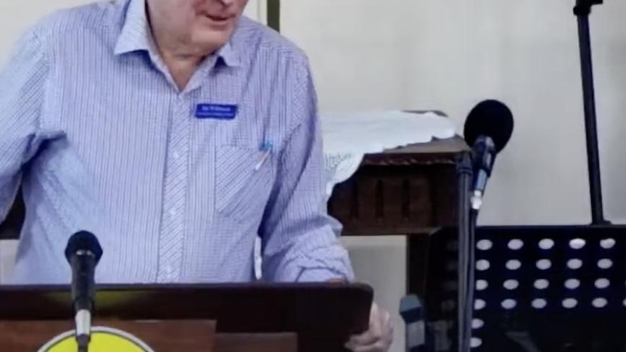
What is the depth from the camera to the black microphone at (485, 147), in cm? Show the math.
Edges: (510, 109), (470, 202)
True size across the line of sight ≈ 14.6 cm
Size in the image = √((510 - 470)² + (202 - 109)²) = 101 px
Focal length ≈ 2870 px
Distance from the camera = focal length · true size / size in the image = 2870 · 14.6 / 101 = 414.9 cm
